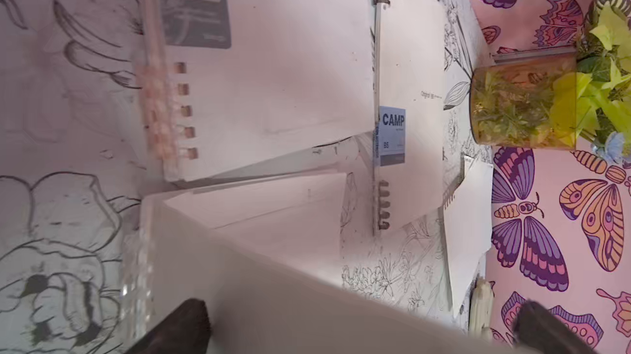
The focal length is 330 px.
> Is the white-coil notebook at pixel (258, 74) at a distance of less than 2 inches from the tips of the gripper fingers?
nope
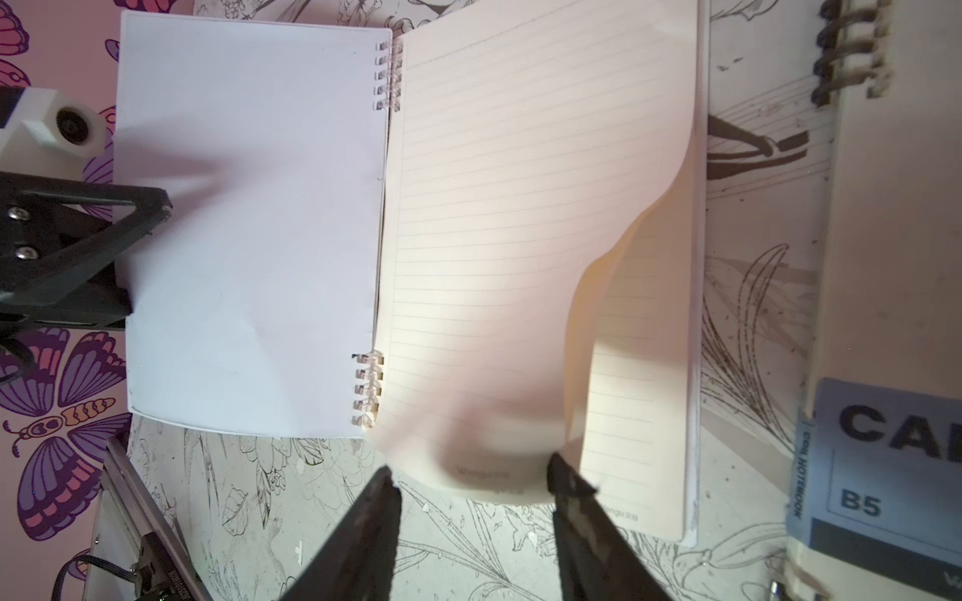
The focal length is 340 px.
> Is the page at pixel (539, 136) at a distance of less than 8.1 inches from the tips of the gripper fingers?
yep
